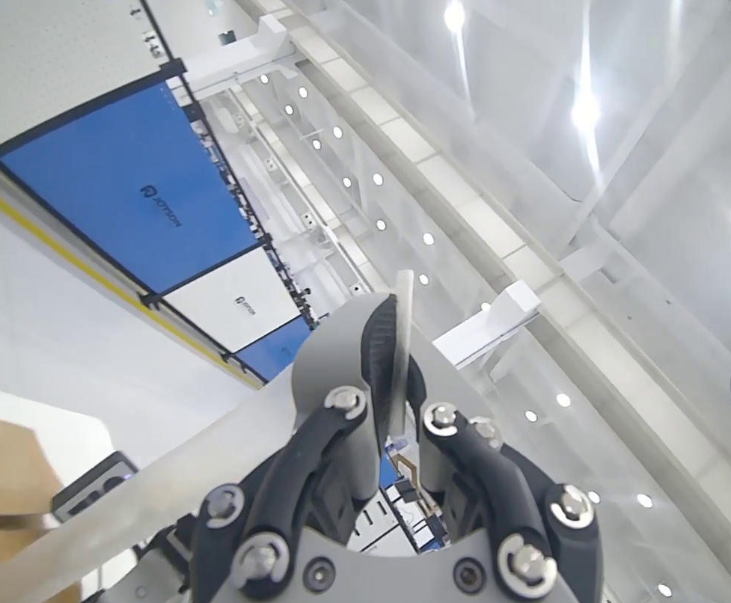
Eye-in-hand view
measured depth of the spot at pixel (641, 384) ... 466 cm
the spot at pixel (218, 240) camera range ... 290 cm
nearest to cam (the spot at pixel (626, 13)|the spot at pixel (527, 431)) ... the spot at pixel (626, 13)
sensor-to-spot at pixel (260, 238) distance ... 311 cm
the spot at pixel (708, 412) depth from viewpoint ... 427 cm
